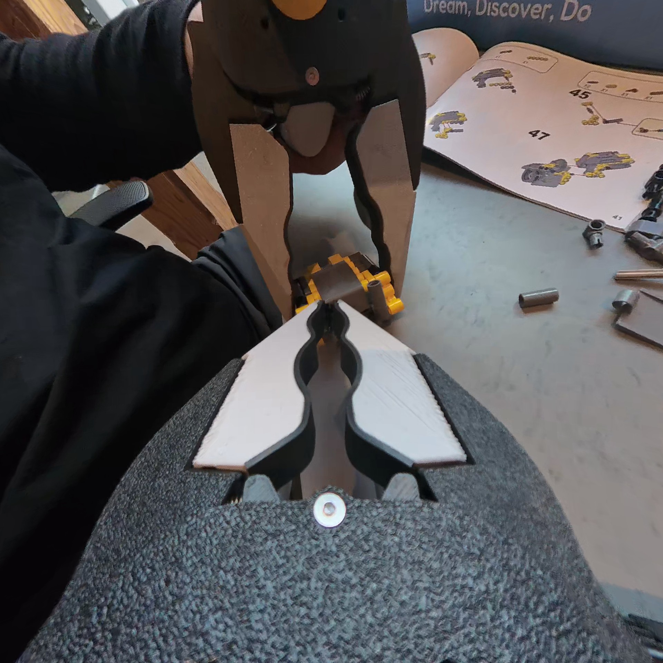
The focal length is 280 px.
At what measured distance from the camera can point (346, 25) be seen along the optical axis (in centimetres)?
11.2

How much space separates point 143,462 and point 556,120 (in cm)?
30.1

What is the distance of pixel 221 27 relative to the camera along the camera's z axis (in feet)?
0.346

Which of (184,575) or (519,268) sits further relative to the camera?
(519,268)

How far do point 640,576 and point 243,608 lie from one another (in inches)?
5.94

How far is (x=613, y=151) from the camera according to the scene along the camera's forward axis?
176 mm

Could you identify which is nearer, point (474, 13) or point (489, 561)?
point (489, 561)

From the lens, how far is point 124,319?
0.196 meters

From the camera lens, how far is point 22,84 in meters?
0.216

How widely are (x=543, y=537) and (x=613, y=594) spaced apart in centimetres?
10.3

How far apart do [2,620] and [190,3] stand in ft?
1.203

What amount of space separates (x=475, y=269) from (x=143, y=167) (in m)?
0.306

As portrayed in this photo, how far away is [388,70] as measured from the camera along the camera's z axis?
0.123 meters

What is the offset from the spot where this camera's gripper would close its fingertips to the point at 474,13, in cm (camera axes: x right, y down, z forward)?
(12.6, -26.3, 9.0)

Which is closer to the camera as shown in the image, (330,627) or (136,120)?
(330,627)

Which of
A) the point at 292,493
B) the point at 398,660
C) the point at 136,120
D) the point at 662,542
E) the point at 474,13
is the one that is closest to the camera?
the point at 398,660

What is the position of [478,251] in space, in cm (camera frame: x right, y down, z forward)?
(9.5, -5.1, 17.9)

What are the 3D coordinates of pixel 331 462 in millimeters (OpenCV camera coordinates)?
(0, 73, 154)

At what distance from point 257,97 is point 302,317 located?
0.098 meters

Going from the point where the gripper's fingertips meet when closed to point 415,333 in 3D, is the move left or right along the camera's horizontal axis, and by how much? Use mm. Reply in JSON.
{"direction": "right", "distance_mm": 52}

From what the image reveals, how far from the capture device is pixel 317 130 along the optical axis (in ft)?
0.482

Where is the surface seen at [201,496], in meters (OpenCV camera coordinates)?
(-0.027, 0.034, 0.057)

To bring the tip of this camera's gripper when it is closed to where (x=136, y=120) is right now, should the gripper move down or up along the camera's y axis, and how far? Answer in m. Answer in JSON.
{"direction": "up", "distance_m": 0.153}

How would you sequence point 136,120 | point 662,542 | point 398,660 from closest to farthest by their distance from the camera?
point 398,660
point 662,542
point 136,120

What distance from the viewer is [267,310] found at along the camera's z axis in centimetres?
33.7

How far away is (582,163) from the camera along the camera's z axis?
17.9 cm

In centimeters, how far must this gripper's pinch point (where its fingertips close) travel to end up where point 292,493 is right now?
11.2
